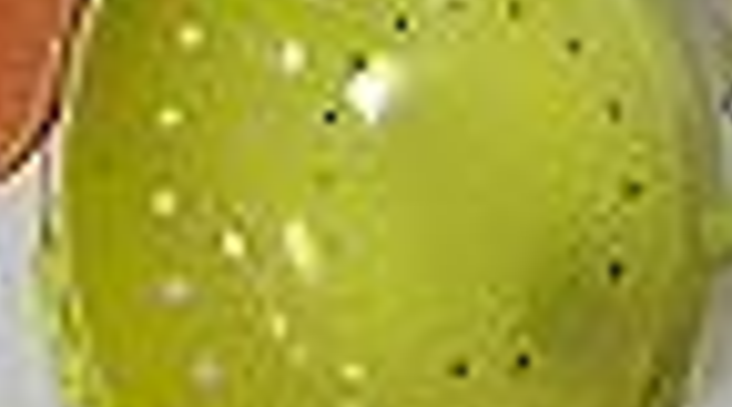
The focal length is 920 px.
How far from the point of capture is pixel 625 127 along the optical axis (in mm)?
147

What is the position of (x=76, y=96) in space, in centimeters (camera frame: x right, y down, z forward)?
(-5.3, -2.0, 17.2)

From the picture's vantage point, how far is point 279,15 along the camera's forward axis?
0.566 feet

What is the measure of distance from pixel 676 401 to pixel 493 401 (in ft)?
0.16

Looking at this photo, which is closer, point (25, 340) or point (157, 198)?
point (157, 198)

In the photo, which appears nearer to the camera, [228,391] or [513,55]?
[513,55]

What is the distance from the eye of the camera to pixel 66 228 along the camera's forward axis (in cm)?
17.7

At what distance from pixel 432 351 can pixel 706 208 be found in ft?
0.25

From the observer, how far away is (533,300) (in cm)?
16.5

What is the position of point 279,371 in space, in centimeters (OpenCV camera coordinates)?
(-1.7, 3.3, 18.7)

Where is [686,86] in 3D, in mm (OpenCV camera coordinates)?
(40, -15, 112)

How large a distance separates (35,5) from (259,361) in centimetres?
13.6

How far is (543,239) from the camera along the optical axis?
16.2cm

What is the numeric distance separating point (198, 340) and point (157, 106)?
0.05 metres

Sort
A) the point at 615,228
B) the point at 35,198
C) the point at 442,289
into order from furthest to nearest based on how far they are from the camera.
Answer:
the point at 35,198, the point at 442,289, the point at 615,228

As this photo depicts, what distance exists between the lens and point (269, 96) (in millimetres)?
181

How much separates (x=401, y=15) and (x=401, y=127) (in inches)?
0.87

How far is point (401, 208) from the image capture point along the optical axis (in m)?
0.18

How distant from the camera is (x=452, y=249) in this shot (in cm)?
17.5

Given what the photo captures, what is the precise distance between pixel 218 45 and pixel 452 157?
50mm

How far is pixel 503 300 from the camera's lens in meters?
0.17

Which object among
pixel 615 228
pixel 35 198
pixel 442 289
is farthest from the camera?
pixel 35 198

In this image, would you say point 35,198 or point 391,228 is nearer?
point 391,228
